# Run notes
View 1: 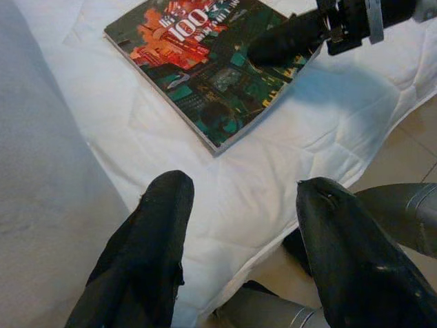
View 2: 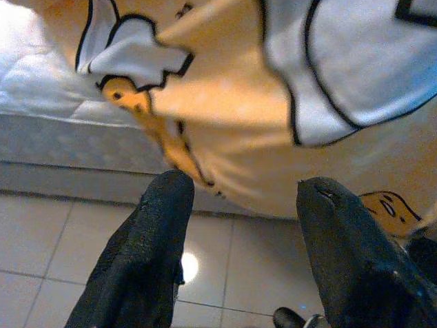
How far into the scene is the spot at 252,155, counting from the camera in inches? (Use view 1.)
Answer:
The depth is 11.6 in.
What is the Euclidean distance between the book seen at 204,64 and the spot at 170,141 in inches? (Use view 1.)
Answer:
They're about 4.0 in apart.
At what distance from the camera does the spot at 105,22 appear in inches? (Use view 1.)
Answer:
Around 13.2 in.
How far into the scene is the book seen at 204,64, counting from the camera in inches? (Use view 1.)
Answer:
12.4 in, roughly.
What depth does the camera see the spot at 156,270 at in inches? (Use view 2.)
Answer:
I'd estimate 2.4 in.
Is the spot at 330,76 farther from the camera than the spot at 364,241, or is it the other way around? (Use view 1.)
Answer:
Looks like the spot at 330,76.
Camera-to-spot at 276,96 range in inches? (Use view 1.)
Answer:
Roughly 12.2 in.
